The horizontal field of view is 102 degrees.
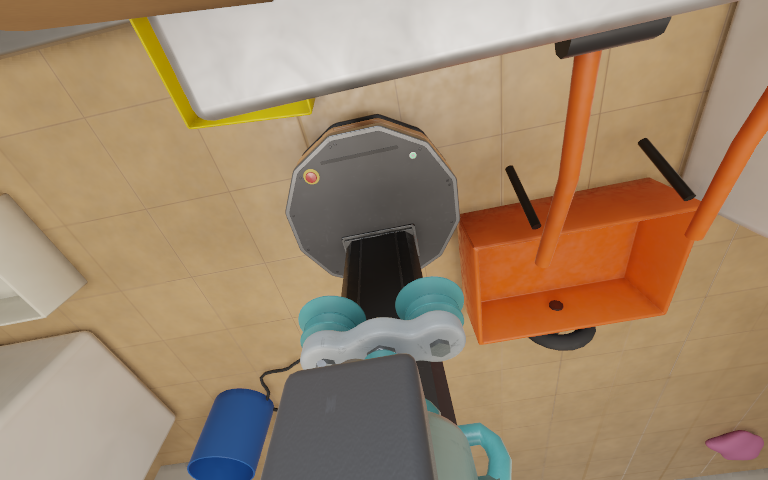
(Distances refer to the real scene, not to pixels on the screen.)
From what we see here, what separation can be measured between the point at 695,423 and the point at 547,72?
112.83 inches

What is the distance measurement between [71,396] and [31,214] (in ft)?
2.720

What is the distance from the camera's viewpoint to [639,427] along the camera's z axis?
2.283 metres

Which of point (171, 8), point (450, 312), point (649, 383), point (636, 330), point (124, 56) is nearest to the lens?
point (450, 312)

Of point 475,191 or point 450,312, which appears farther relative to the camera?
point 475,191

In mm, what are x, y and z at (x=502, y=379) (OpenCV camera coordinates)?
(728, 857, 1913)

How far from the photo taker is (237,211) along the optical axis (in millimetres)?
1256

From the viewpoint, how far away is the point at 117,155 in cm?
112.2

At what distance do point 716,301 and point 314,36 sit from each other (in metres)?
2.307

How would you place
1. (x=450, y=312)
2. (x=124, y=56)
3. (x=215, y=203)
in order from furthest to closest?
(x=215, y=203), (x=124, y=56), (x=450, y=312)

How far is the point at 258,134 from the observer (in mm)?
1103

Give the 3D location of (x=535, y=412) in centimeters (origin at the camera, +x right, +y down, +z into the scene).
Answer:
(103.3, 117.6, 212.3)

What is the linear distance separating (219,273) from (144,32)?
931mm

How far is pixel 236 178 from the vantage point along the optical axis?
1.184m

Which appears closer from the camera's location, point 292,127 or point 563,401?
point 292,127

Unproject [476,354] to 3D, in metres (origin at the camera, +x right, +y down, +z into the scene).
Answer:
(0.529, 0.654, 1.779)

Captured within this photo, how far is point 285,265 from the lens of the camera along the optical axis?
1.404 metres

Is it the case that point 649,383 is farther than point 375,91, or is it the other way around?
point 649,383

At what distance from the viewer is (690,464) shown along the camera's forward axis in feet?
8.668

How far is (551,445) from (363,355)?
118.14 inches

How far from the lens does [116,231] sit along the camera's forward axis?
128.2 cm

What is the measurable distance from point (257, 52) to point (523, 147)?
1099mm

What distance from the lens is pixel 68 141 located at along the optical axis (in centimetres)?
109.1
